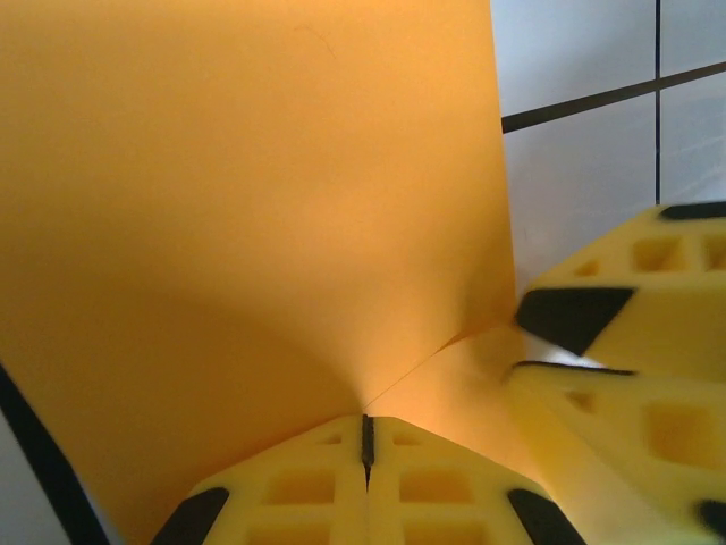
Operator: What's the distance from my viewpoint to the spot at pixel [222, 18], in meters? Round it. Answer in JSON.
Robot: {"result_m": 0.07}
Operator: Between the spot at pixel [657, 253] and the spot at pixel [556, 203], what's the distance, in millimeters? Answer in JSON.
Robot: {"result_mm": 35}
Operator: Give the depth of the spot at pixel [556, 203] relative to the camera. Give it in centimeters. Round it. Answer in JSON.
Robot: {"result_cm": 13}
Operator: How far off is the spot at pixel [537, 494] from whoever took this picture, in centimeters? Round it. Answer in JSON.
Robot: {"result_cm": 6}
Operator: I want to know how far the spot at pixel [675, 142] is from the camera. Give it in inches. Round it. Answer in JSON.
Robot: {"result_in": 7}
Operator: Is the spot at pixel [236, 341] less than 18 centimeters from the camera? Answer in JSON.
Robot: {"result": true}
